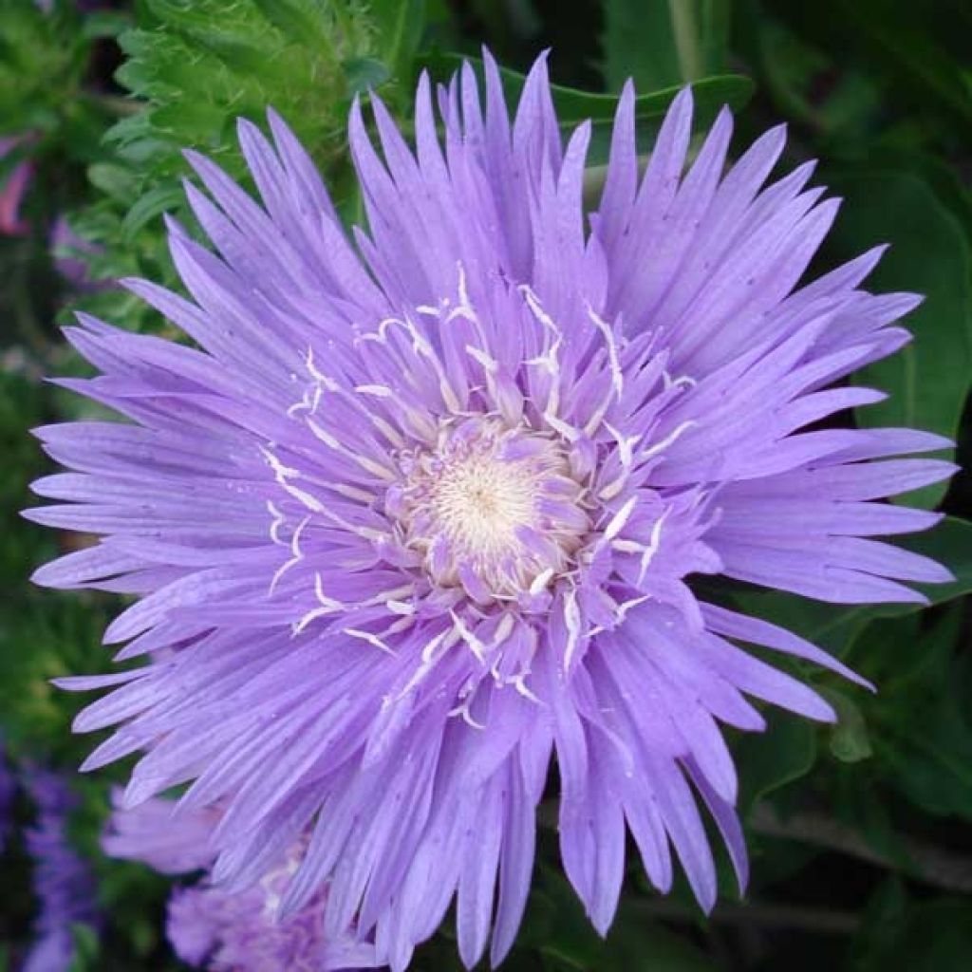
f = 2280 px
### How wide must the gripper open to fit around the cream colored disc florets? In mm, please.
15

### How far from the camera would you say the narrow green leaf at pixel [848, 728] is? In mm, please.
197

